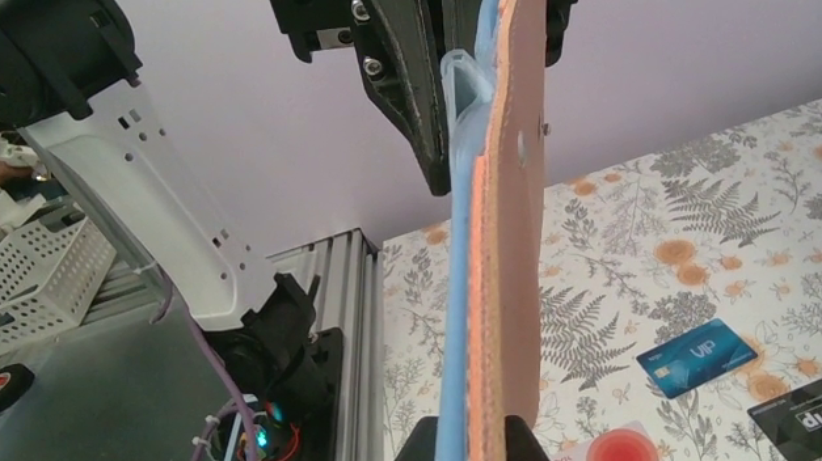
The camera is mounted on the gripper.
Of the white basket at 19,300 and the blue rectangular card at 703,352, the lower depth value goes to the blue rectangular card.
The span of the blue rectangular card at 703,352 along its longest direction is 85 millimetres.
